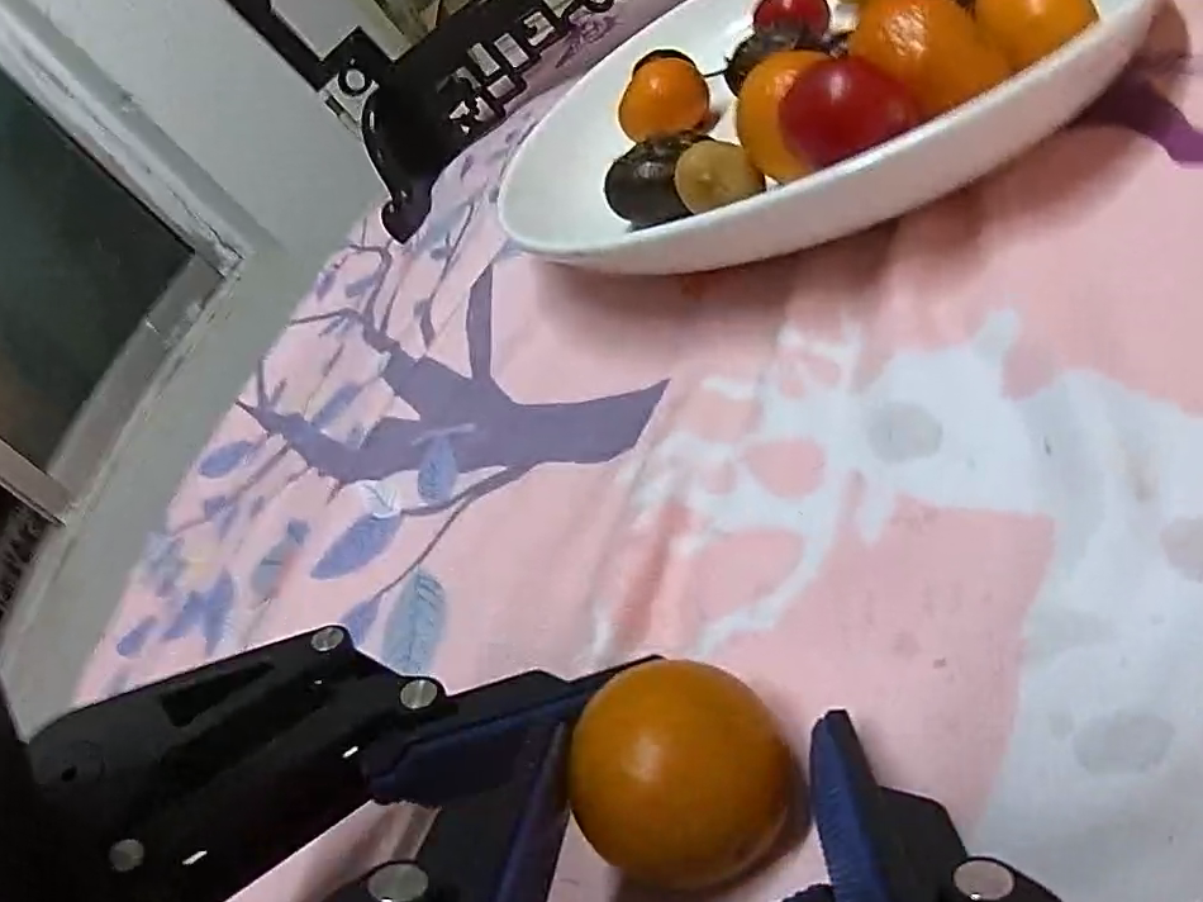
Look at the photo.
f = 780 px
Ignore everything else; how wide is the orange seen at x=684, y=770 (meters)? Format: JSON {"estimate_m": 0.034}
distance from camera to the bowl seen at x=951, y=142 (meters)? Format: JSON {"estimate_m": 0.145}
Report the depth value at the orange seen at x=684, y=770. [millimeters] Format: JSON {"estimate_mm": 107}
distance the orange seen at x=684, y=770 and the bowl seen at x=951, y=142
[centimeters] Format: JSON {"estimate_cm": 13.6}
